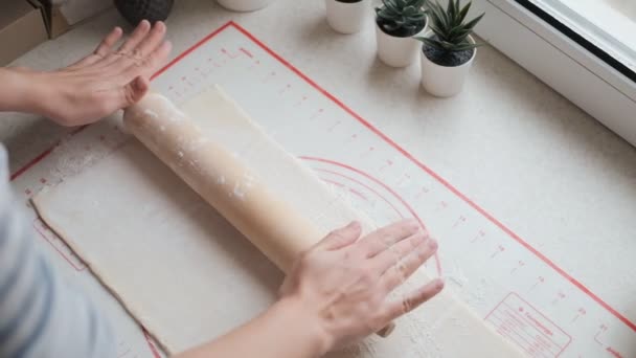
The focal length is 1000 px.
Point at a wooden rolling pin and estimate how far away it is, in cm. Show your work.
Position in the image: (222, 181)
Endpoints: (136, 104), (391, 330)
Size in pixels = sqrt((391 - 136)^2 + (330 - 104)^2) = 341 px
Real size ≈ 39.3 cm
Depth = focal length * real size / size in pixels = 1000 * 39.3 / 341 = 115.2 cm
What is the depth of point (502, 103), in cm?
129.0
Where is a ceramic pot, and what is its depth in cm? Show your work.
Position in the image: (445, 75)
Endpoints: (422, 83), (472, 64)
Size in pixels = sqrt((472 - 422)^2 + (83 - 64)^2) = 53 px
Real size ≈ 6.8 cm
Depth = focal length * real size / size in pixels = 1000 * 6.8 / 53 = 128.3 cm
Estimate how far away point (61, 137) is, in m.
1.26
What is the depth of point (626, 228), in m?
1.19
